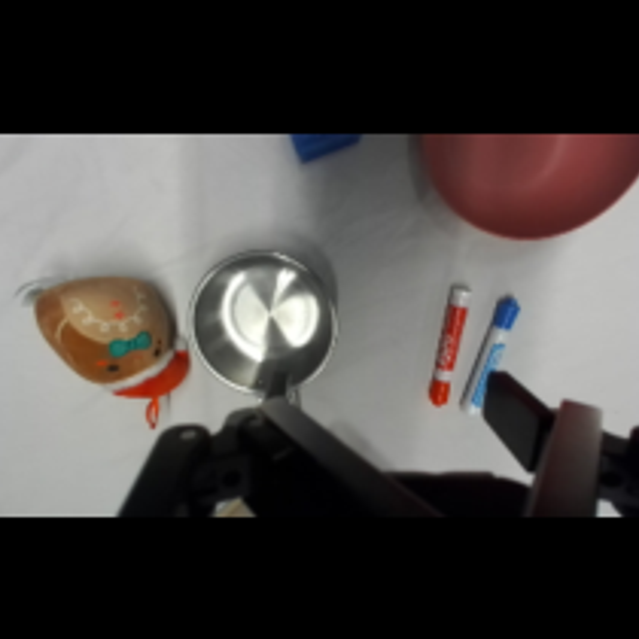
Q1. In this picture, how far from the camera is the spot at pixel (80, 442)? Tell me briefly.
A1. Roughly 40.9 centimeters.

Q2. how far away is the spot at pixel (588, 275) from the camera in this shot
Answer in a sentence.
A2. I'd estimate 36.0 centimeters.

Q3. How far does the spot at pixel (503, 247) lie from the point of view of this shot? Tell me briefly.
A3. Roughly 35.5 centimeters from the viewpoint.

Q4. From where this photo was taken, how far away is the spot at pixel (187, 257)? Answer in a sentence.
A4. I'd say 36.1 centimeters.

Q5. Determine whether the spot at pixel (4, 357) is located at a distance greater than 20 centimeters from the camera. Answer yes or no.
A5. Yes

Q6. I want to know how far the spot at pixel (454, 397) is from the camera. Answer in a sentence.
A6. The spot at pixel (454, 397) sits about 39.2 centimeters away.

